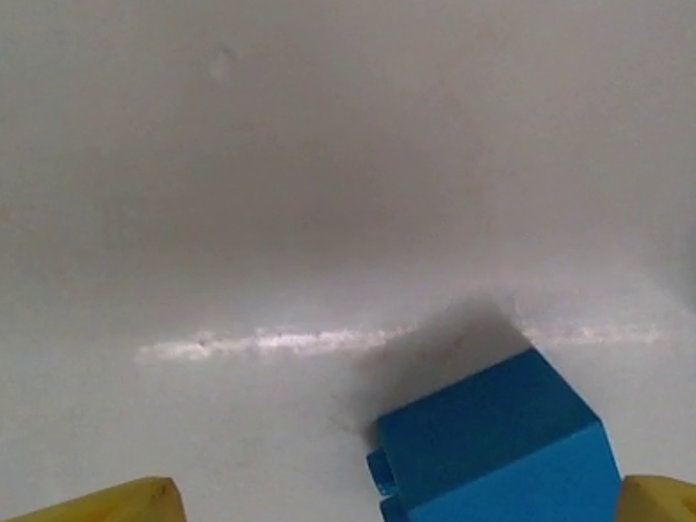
[INFO] estimated depth of the white table near <264, 93>: 128 mm.
[INFO] 3D dist the spot at pixel <127, 8> to the white table near <264, 93>: 27 mm.
[INFO] distance camera to the small blue plastic cube brick near <502, 494>: 123 mm.
[INFO] the spot at pixel <226, 480> distance from lens: 151 mm.
[INFO] the spot at pixel <380, 84> camera range: 130 mm.
[INFO] Distance (the small blue plastic cube brick near <502, 494>, the spot at pixel <184, 424>): 65 mm.
[INFO] more distant: the spot at pixel <456, 246> or the spot at pixel <127, 8>: The spot at pixel <456, 246>.
